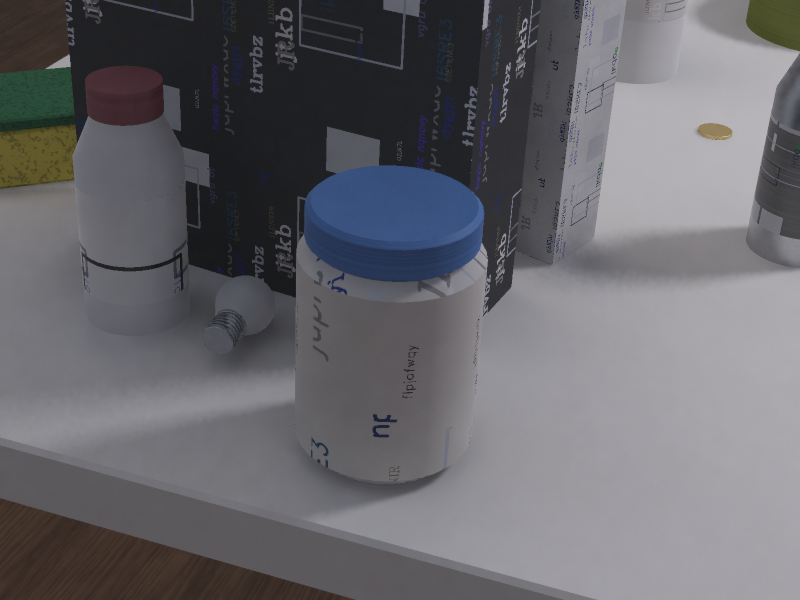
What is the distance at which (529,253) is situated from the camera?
638 mm

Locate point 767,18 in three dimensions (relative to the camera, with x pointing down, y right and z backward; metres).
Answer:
(-0.190, 0.248, -0.912)

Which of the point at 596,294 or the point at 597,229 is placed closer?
the point at 596,294

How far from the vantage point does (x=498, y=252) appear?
58.2cm

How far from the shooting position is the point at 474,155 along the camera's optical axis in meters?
0.524

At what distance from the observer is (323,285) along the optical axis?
448 millimetres

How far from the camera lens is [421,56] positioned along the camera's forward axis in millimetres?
512

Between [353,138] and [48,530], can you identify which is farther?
[48,530]

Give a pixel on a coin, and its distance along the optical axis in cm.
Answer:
[715, 131], 77.3 cm

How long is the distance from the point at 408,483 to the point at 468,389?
4.1 cm

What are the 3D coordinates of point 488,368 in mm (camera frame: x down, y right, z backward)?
(28, 36, -555)

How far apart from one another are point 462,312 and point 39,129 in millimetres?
302

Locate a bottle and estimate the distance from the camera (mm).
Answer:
(131,206), 533 mm

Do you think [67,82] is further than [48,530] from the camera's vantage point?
No

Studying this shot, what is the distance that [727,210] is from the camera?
69.1 centimetres

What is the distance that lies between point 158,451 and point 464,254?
0.461 ft

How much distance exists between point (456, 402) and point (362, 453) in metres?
0.038

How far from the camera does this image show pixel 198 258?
0.612m

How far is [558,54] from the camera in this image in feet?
1.918
